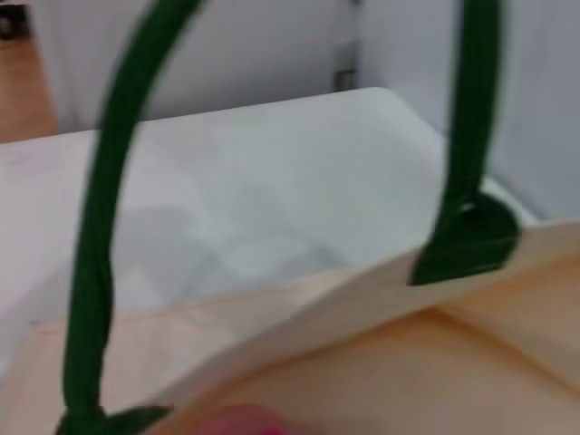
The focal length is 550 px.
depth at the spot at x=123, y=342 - 415mm
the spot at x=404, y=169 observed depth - 606mm
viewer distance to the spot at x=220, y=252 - 498mm
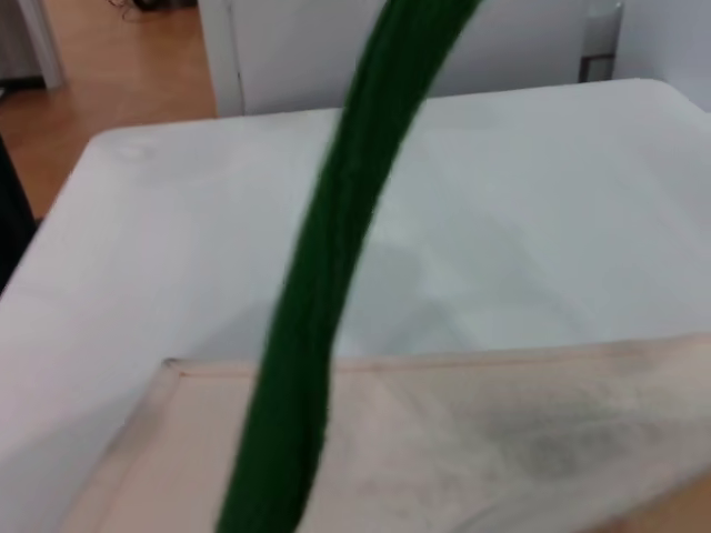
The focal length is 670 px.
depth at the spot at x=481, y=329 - 403mm
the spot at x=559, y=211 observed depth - 505mm
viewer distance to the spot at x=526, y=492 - 309mm
